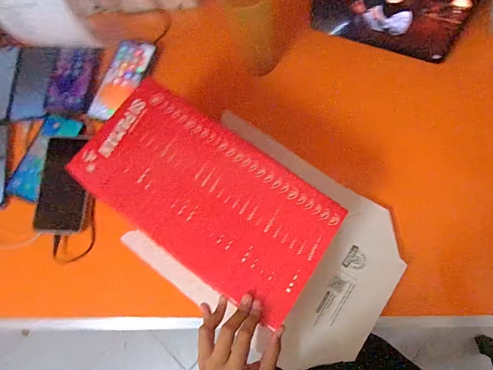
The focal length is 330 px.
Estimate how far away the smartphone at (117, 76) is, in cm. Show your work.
Edges: (141, 41), (102, 121)
True span parallel to the image plane ≈ 16.5 cm
Span in pixels = √((141 − 102)² + (121 − 41)²) = 89 px
Distance from the camera = focal length × true span / span in pixels = 330 × 16.5 / 89 = 61.2 cm
